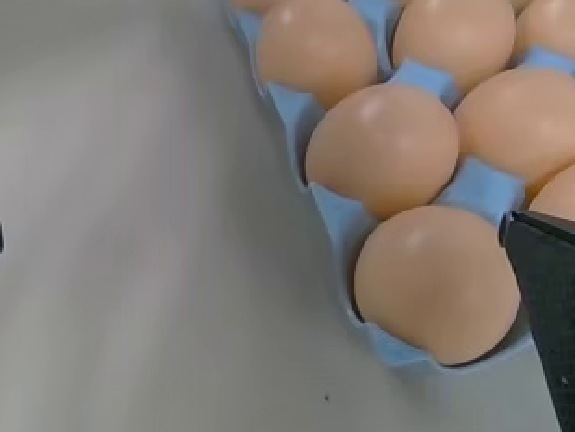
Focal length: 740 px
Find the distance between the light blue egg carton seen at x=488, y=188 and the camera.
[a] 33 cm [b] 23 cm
b
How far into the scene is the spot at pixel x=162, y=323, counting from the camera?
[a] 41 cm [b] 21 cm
b
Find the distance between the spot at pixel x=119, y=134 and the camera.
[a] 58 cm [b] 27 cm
b
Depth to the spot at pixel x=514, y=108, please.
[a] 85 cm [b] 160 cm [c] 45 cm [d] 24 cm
d
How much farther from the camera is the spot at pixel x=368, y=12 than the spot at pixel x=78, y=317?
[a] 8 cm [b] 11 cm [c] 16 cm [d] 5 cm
a
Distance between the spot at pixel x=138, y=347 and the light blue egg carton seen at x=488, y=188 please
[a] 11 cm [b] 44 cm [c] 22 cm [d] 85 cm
a
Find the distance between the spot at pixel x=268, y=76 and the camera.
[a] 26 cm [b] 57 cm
a
